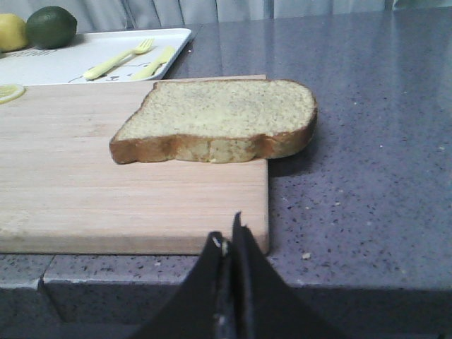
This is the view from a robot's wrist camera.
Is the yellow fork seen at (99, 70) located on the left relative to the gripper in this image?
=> Yes
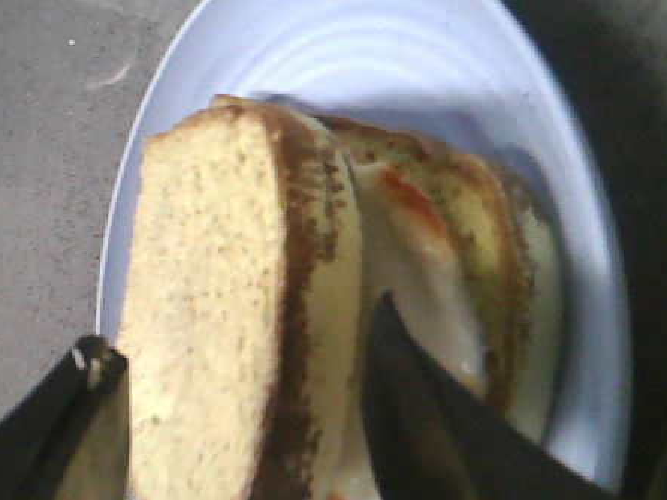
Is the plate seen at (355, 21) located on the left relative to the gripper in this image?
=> No
